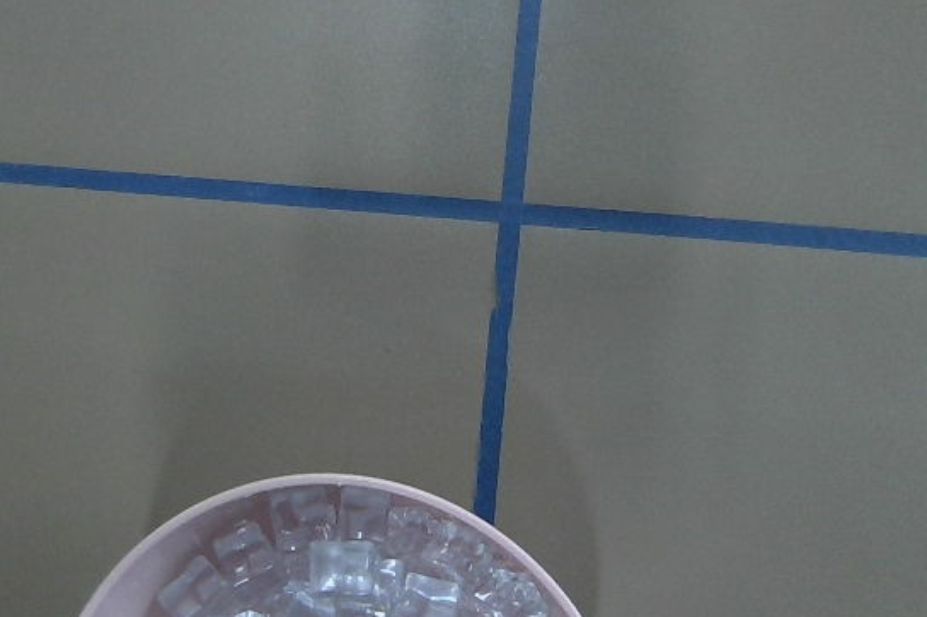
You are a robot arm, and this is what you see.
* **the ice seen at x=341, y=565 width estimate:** 2.4 cm
